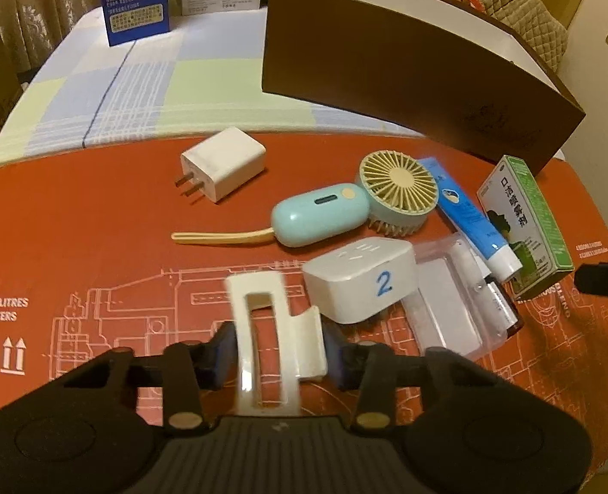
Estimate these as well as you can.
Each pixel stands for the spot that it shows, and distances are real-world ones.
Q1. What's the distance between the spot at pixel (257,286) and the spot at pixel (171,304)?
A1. approx. 2.6 inches

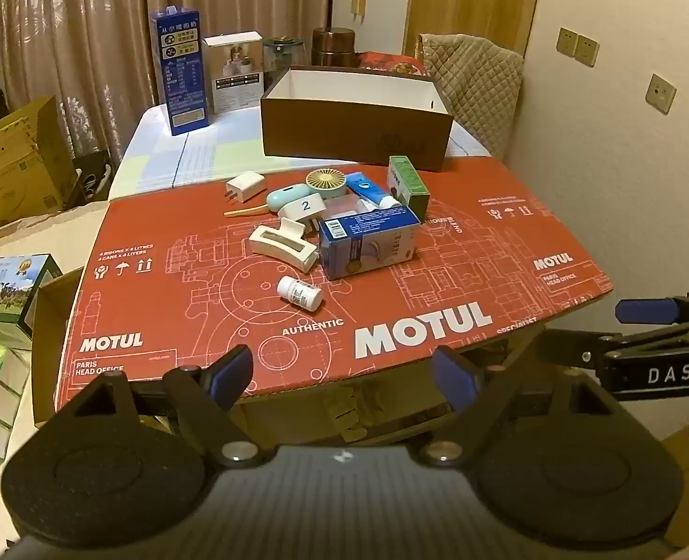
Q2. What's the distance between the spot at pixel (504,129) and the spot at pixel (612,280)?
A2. approx. 25.5 inches

